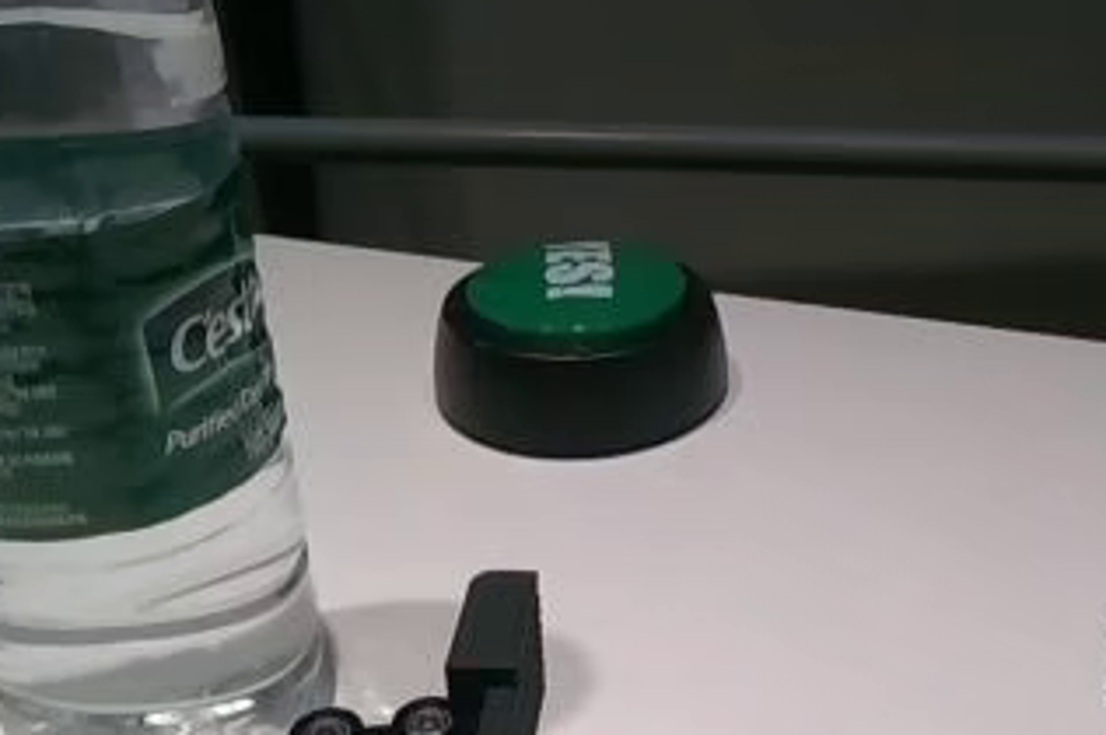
The camera sees the green-topped black button at (x=579, y=351) at a depth of 37.1 centimetres.
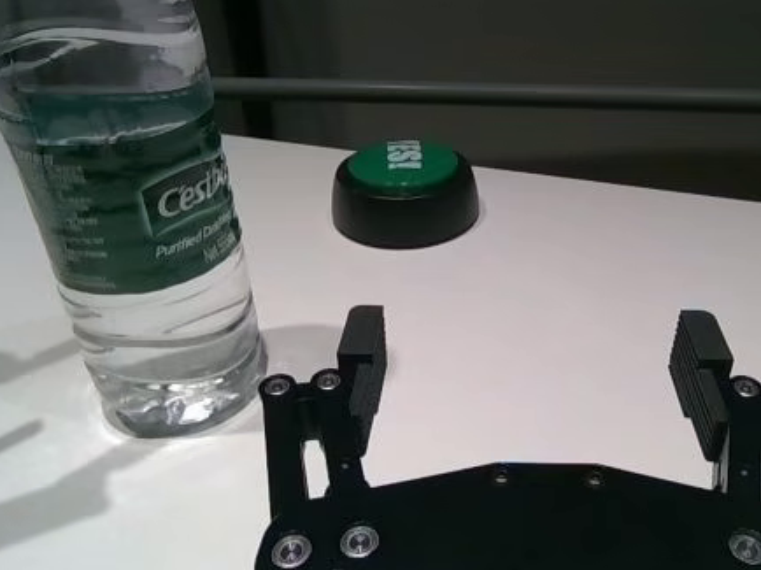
The camera sees the bottle at (x=81, y=23) at a depth of 18.5 centimetres.
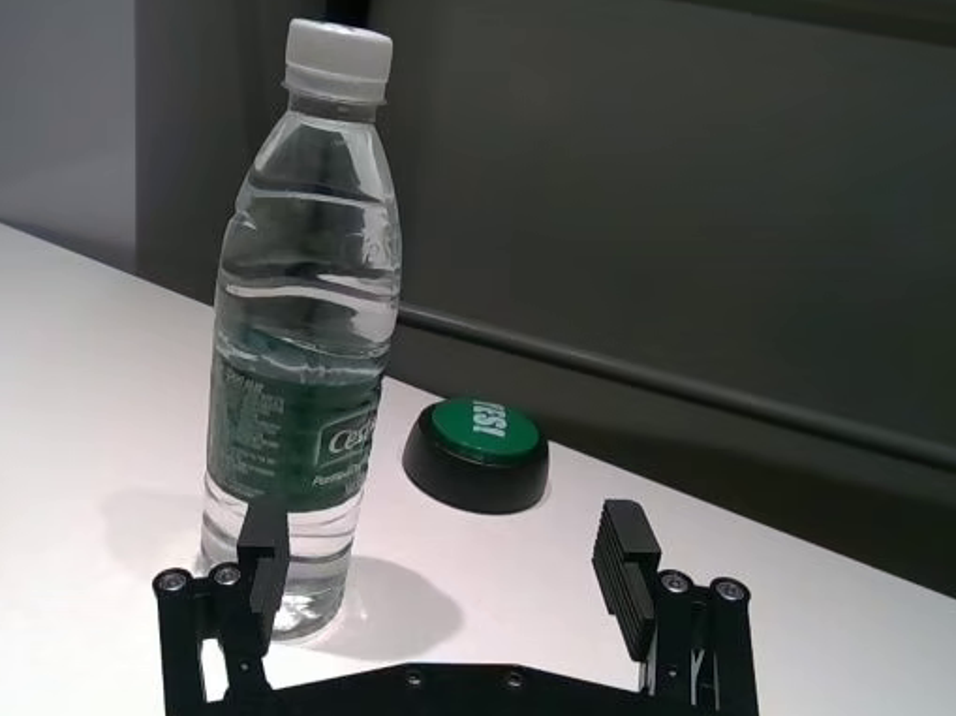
The camera sees the green-topped black button at (x=476, y=455) at a depth of 40.2 centimetres.
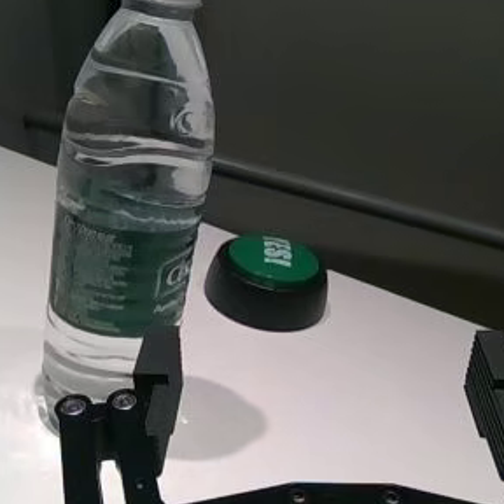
The camera sees the green-topped black button at (x=266, y=280) at a depth of 44.9 centimetres.
